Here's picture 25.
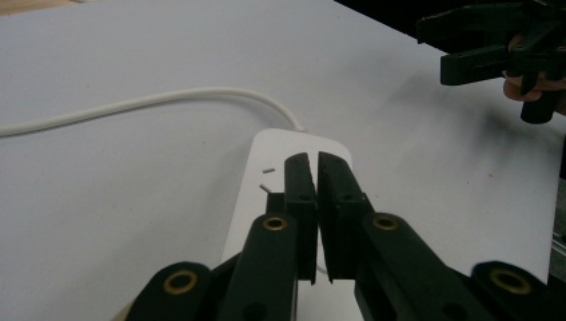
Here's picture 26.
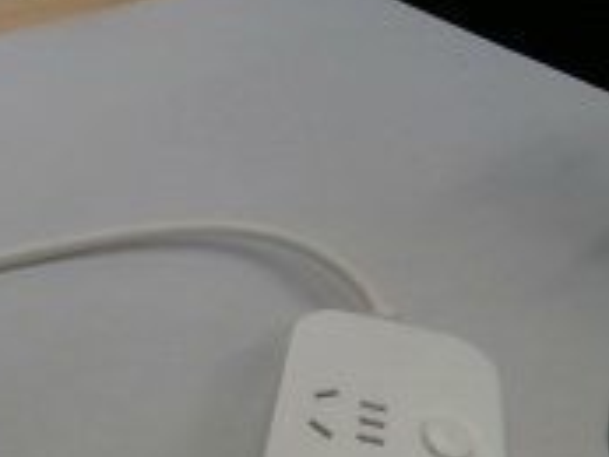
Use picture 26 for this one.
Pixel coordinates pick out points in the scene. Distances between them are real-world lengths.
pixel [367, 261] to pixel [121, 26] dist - 247 millimeters
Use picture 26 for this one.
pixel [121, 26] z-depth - 479 millimeters
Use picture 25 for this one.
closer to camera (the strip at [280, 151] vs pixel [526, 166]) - the strip at [280, 151]
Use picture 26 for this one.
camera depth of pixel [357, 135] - 420 millimeters
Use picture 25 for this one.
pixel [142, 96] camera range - 234 millimeters
